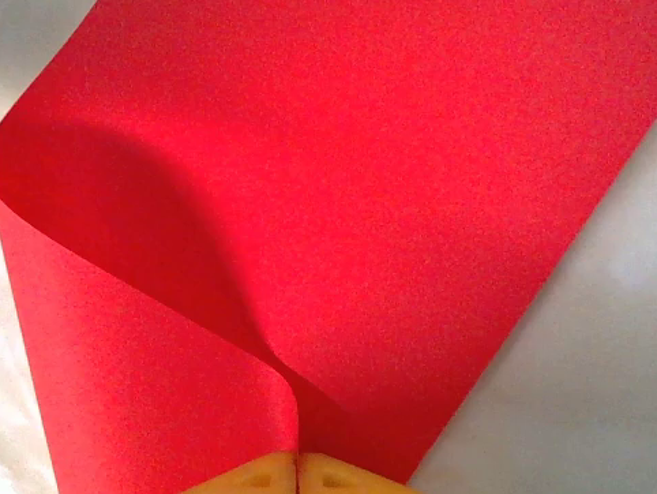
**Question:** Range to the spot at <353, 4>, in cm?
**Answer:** around 8.7 centimetres

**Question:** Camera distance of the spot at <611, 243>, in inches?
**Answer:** around 3.1 inches

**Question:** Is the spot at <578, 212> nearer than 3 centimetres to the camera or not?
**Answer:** no

